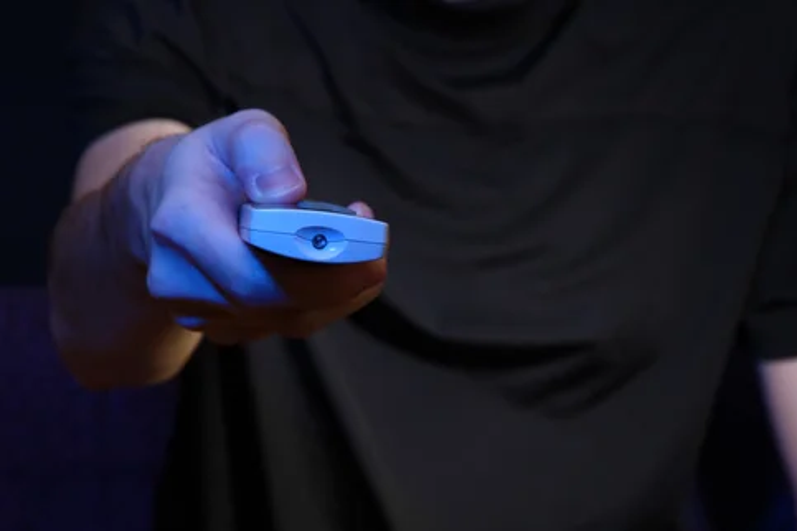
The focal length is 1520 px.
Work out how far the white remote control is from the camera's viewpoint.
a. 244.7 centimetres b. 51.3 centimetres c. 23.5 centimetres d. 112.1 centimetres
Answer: b.
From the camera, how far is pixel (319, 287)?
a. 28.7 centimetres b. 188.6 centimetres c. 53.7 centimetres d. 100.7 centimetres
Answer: c.
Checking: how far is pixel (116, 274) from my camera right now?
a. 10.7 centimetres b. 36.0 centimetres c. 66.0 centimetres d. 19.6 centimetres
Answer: c.
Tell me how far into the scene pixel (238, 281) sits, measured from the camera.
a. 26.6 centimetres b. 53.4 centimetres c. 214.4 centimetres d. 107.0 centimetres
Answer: b.
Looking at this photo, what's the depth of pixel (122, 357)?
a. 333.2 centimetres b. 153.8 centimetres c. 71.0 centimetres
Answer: c.
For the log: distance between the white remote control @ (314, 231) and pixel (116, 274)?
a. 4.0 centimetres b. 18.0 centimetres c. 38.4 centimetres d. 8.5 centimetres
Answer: b.
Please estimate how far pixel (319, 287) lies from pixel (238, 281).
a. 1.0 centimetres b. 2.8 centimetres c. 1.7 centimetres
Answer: b.
